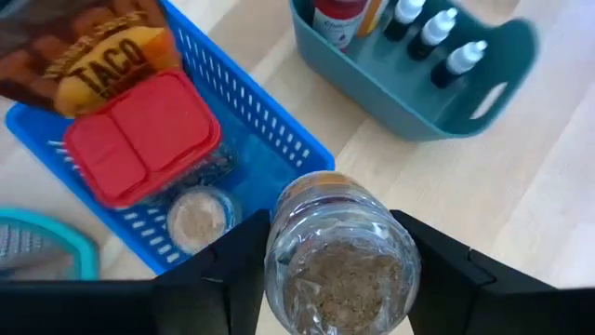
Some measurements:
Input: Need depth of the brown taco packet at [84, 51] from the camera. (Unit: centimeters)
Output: approximately 13.1 centimeters
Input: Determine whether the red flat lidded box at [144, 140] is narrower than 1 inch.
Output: no
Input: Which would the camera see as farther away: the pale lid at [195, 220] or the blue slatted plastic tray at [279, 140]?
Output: the blue slatted plastic tray
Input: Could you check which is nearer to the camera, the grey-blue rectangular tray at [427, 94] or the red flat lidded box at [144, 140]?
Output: the red flat lidded box
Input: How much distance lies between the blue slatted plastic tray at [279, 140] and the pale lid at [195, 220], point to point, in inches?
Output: approximately 3.0 inches
